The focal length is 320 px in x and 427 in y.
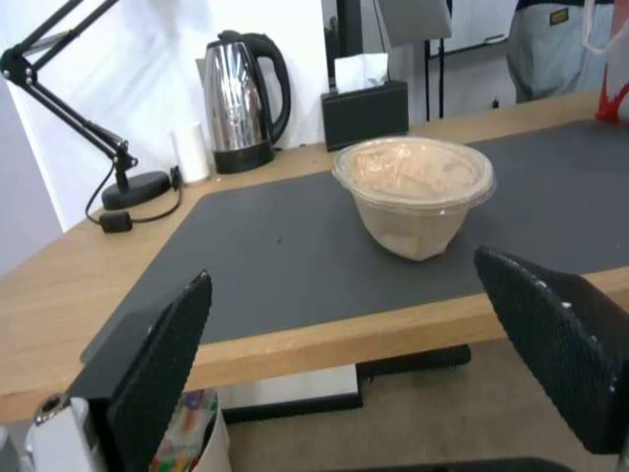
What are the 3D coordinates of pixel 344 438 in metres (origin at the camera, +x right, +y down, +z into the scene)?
(0.108, 0.530, 1.150)

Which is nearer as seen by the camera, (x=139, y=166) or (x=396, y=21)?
(x=139, y=166)

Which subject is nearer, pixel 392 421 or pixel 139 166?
pixel 139 166

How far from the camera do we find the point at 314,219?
447 millimetres

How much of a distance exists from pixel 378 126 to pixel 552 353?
70.5 centimetres

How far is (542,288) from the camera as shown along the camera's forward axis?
0.287 feet

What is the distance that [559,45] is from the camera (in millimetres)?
1066

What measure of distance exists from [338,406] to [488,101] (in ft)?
8.008

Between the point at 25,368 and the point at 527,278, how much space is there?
1.286 feet

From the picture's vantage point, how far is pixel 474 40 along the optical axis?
246.6 cm

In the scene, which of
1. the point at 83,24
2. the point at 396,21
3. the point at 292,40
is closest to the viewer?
the point at 83,24

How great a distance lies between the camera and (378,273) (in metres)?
0.315

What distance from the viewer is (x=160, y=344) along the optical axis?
8.1 centimetres

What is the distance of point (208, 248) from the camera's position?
1.418 feet

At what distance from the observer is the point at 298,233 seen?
0.420m

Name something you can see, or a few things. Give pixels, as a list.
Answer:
- bowl [412,191]

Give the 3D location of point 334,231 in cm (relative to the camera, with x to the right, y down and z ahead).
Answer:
(2.6, -1.1, 40.5)

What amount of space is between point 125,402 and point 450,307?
24.0 cm
